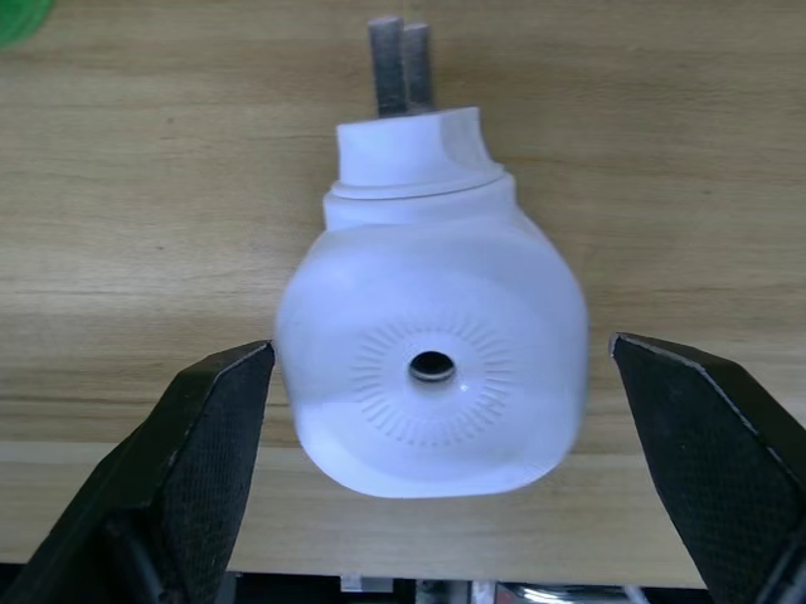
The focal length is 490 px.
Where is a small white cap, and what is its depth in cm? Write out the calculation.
Pixel: (426, 154)
Edges: (340, 166), (485, 146)
Apparent span = sqrt((485 - 340)^2 + (166 - 146)^2) = 146 px
Real span: about 2.5 cm
Distance from the camera = focal length * real span / apparent span = 490 * 2.5 / 146 = 8.4 cm
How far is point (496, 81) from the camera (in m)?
0.098
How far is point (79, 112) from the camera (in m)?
0.103
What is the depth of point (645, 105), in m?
0.101
